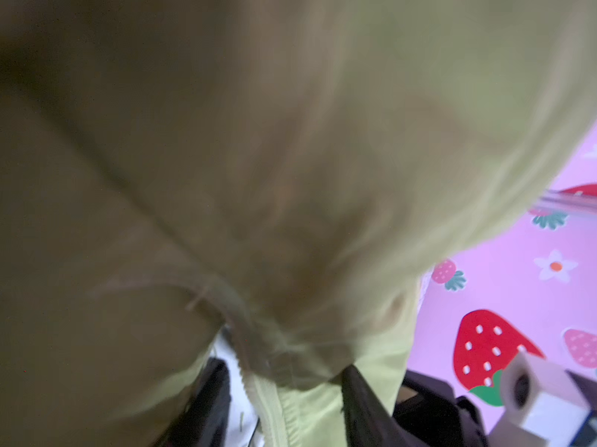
Pixel (550,214) appears at a camera distance of 53.9 centimetres.
Pixel (438,344) and pixel (553,291) differ in depth, and the closer of them is pixel (553,291).
The distance from the camera to pixel (565,199) is 51.2 centimetres.
